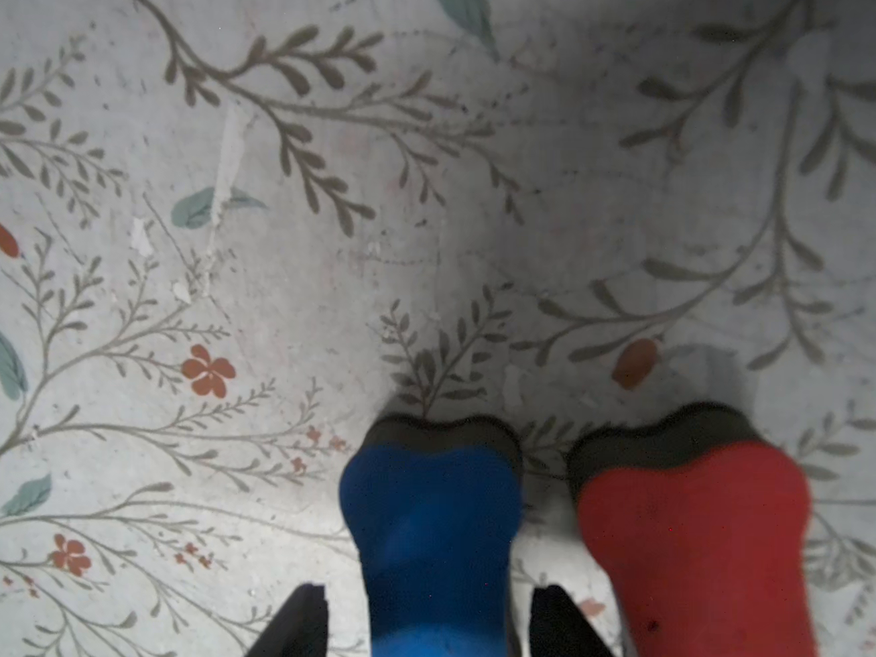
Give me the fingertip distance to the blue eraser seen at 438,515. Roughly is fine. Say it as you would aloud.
Two centimetres.
